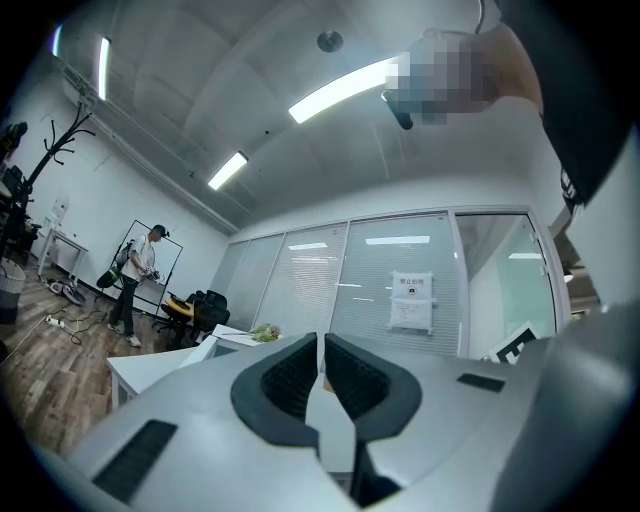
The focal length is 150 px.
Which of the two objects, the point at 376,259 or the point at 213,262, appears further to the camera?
the point at 213,262

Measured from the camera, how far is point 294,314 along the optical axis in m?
1.73

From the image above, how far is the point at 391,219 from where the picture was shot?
1.59 m

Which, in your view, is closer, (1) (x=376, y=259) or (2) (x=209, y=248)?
(1) (x=376, y=259)

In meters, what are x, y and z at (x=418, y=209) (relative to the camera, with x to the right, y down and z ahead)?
(1.063, -0.511, 1.430)

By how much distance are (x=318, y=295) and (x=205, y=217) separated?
3919 millimetres

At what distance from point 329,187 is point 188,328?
4103 millimetres

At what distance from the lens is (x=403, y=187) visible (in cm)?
171.0

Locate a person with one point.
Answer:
(136, 280)

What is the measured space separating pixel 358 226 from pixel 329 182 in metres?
1.28

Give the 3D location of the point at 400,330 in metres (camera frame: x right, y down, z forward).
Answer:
(0.665, 0.616, 1.095)

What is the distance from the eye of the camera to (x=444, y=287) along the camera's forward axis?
104.8cm

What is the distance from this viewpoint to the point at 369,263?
151.0 cm

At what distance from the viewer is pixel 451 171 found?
1.43 meters

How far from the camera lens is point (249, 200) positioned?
13.078 feet

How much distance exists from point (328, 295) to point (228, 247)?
3559 mm

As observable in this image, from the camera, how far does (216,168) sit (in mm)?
3099
